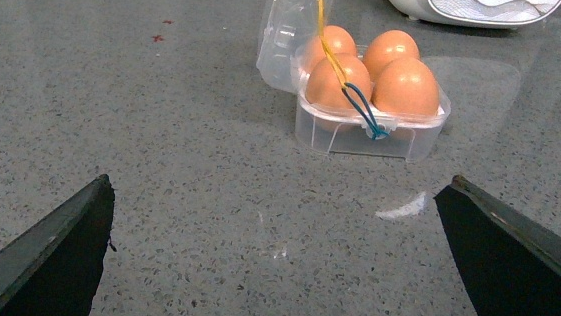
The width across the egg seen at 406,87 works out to four centimetres.
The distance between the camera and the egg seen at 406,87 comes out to twenty-five centimetres.
